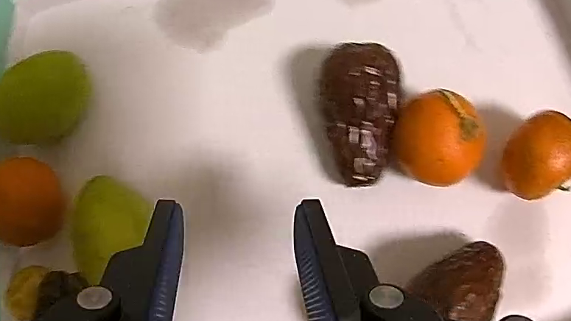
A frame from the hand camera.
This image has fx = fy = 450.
Question: Which direction, right or left, would a robot push the large wrinkled dark fruit at (361, 74) to get it to the tray at (201, 25)?
(a) left (b) right
Answer: a

Question: width of the large wrinkled dark fruit at (361, 74) more than 1 cm?
(a) Yes (b) No
Answer: a

Question: The tray at (201, 25) remains still. In the picture, must the large wrinkled dark fruit at (361, 74) travel down or up to get to it?
(a) up (b) down
Answer: a

